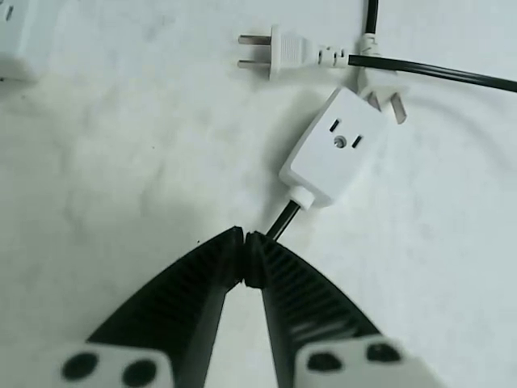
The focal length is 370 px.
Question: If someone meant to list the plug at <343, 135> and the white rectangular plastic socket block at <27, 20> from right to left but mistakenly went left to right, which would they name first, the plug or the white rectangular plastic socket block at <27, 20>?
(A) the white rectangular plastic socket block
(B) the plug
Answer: A

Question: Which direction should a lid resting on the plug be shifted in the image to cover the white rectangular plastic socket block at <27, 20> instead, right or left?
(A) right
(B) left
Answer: B

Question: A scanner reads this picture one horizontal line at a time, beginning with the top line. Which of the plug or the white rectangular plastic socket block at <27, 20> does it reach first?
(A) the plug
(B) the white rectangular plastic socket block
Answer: B

